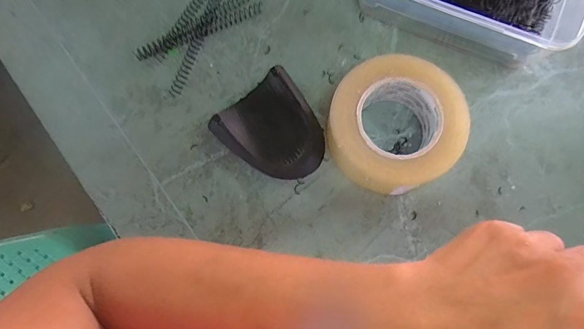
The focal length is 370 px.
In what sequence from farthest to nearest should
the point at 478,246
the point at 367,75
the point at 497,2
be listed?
the point at 497,2 → the point at 367,75 → the point at 478,246

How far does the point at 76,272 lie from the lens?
218mm

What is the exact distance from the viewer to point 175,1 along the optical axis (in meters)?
0.457

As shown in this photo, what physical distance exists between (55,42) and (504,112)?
20.81 inches

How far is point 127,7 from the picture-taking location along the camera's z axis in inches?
18.36

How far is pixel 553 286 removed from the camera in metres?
0.158

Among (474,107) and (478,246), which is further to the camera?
(474,107)

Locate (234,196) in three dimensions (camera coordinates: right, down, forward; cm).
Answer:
(-6.1, 3.4, 39.2)

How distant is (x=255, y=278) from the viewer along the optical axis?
0.203m

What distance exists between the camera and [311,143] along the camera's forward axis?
0.386 meters

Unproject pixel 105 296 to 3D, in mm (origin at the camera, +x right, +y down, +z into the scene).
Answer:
(-103, 73, 205)

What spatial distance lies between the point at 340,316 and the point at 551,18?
0.424m

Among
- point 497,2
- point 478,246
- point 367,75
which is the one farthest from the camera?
point 497,2

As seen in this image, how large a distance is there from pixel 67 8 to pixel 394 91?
41.9 centimetres

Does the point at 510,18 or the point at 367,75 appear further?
the point at 510,18

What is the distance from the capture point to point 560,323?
15.4 cm

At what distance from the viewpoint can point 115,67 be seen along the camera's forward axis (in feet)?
1.457

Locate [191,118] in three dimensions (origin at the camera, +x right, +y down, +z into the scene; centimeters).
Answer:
(-11.2, -5.1, 41.1)

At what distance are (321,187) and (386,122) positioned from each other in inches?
4.04

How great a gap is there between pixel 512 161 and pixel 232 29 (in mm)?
347

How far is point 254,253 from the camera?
0.718 ft

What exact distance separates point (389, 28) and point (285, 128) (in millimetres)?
180

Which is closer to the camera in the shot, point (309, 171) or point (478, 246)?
point (478, 246)
